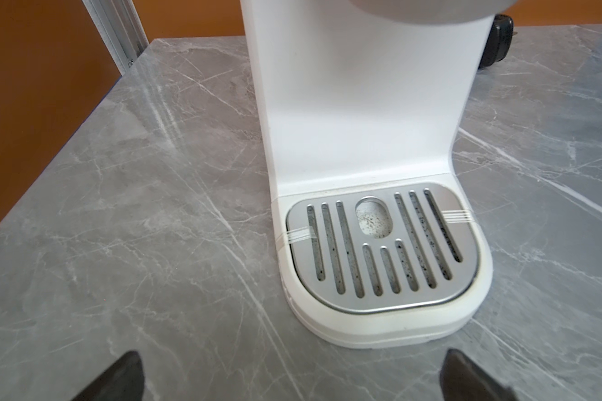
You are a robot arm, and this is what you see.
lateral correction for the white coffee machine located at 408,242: Right.
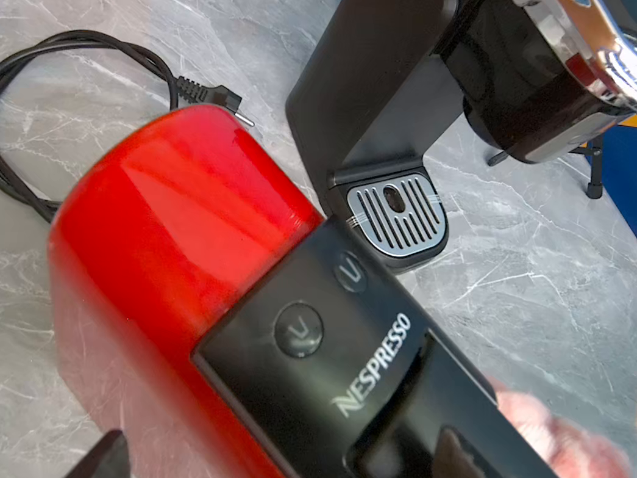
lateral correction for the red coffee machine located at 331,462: Right.
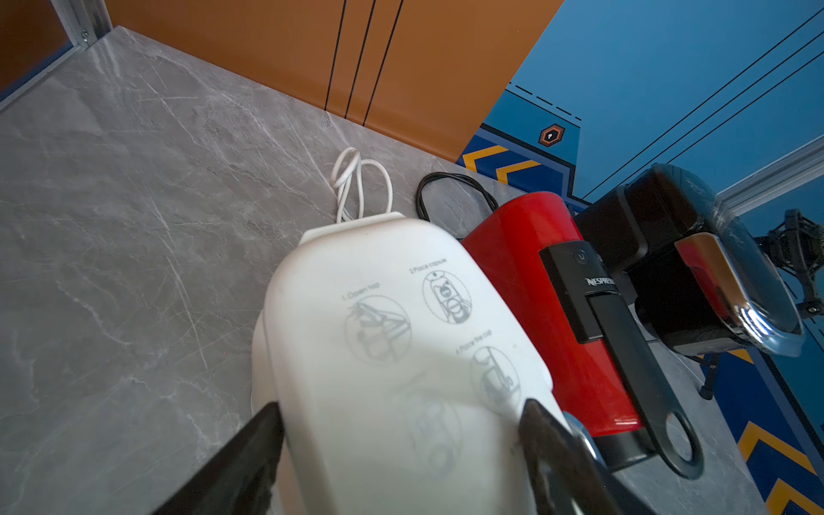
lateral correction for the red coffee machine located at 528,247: Right.
